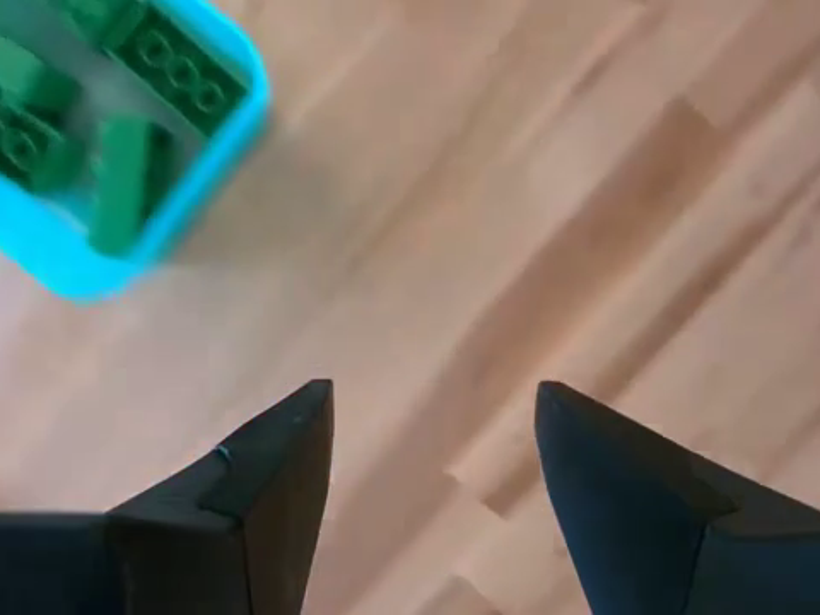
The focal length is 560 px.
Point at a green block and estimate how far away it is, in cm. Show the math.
Position in the image: (134, 164)
Opposite edges: (121, 256), (138, 118)
Size in the image = √((138 - 121)² + (256 - 118)²) = 139 px
Physical size ≈ 6.3 cm
Depth = focal length · physical size / size in the image = 560 · 6.3 / 139 = 25.4 cm
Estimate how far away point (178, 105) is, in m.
0.262
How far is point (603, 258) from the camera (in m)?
0.293
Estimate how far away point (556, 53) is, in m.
0.281
